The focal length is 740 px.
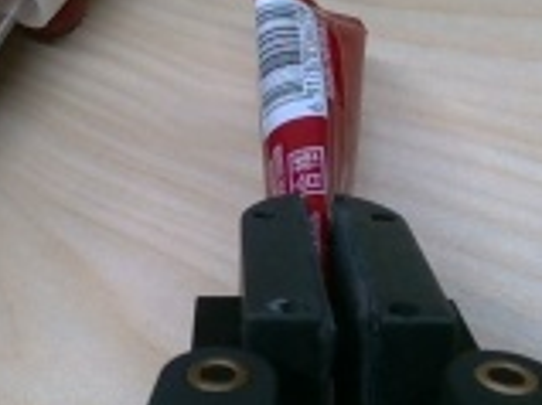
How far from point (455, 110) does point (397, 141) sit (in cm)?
1.5

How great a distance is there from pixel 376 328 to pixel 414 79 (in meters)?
0.107

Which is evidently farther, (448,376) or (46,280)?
(46,280)

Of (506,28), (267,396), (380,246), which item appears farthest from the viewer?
(506,28)

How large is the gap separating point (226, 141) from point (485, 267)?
6.1 cm

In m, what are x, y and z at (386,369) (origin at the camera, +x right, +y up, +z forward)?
(0.011, -0.016, 0.073)

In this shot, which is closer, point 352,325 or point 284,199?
point 352,325

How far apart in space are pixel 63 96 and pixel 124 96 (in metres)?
0.016

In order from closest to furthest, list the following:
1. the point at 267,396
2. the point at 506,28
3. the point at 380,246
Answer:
the point at 267,396 → the point at 380,246 → the point at 506,28

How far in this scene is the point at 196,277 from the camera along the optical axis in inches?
5.93

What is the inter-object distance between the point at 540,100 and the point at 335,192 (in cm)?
7.6

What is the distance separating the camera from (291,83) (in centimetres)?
11.4

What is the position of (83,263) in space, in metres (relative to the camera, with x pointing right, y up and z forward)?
(-0.040, -0.013, 0.155)

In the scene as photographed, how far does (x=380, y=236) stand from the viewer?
9.0 centimetres

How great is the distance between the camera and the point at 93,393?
14.1cm

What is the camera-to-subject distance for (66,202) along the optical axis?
0.534 feet

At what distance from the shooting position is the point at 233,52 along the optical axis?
0.179m

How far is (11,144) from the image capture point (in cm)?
17.2

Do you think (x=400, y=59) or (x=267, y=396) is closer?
(x=267, y=396)

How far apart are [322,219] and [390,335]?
30 mm

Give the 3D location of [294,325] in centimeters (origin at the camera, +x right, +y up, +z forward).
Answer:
(0.2, -1.2, 7.3)

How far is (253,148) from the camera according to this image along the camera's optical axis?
165 millimetres

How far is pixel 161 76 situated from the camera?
0.177m
